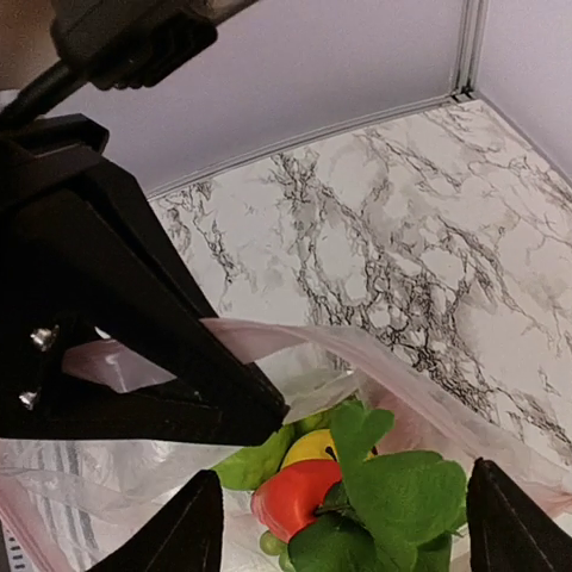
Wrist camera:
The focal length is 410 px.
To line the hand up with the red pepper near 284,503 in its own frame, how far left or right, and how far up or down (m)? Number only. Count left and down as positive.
(0.023, 0.060)
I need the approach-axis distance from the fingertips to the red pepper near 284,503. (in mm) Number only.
35
